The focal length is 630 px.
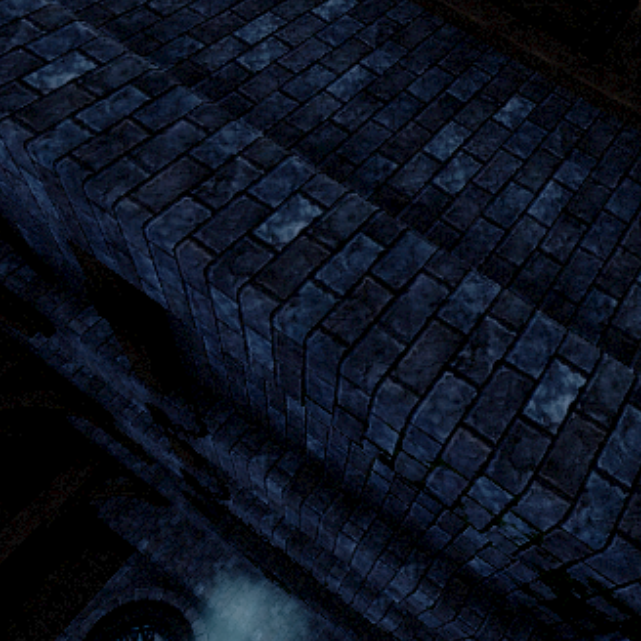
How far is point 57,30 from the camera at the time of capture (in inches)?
144

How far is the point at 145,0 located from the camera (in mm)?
4291

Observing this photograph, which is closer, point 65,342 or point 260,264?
point 260,264

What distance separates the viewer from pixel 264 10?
4.32 metres

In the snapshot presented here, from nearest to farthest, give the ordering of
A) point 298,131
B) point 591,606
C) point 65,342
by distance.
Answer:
point 591,606 < point 298,131 < point 65,342

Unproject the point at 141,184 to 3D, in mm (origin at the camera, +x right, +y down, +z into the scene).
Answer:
(-809, -651, 3152)

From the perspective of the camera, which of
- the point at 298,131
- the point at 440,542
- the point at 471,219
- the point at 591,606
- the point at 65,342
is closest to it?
the point at 591,606

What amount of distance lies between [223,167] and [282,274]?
0.70 m

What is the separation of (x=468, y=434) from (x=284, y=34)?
303 cm

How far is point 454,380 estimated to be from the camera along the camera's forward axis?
105 inches

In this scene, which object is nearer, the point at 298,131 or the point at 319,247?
the point at 319,247

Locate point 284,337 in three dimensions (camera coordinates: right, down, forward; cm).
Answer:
(-14, 7, 290)

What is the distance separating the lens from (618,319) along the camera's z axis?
10.4 feet

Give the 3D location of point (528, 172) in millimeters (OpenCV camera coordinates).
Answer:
(1302, -922, 3686)

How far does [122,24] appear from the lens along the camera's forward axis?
4161mm

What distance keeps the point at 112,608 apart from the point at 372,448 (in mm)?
12072

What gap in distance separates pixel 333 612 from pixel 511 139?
787 cm

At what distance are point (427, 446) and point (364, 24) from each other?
3.07m

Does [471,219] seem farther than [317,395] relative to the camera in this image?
Yes

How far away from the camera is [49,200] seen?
3625mm

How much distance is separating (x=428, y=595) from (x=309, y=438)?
1548 mm

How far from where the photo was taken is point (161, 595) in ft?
44.5

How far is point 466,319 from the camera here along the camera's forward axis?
282 centimetres
